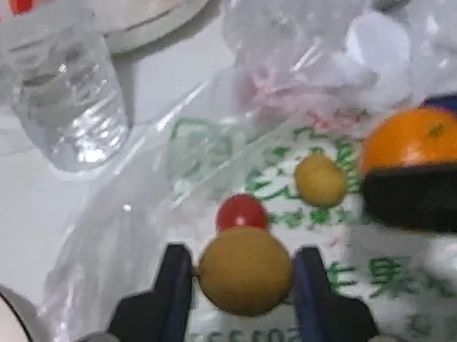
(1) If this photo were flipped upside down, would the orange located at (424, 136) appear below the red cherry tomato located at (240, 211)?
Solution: yes
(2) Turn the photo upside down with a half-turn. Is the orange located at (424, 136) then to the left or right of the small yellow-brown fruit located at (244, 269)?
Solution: left
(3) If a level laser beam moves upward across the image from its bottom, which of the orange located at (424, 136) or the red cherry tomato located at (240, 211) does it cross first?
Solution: the red cherry tomato
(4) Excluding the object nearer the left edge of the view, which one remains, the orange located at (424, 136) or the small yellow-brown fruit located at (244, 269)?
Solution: the orange
